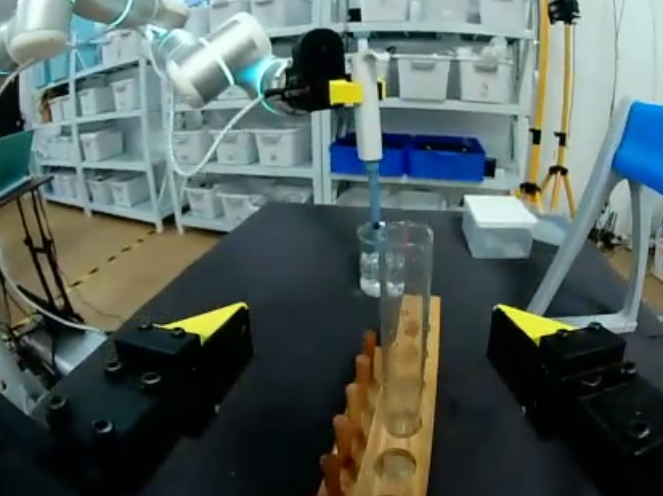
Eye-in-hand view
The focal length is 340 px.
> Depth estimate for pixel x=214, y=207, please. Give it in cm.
Roughly 236 centimeters.
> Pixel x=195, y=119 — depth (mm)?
2506 millimeters.
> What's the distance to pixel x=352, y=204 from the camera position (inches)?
83 inches or so.
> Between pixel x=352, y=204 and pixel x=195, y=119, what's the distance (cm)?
About 154 centimeters.
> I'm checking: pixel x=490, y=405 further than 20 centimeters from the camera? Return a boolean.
true
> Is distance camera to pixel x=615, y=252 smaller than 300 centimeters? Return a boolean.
true
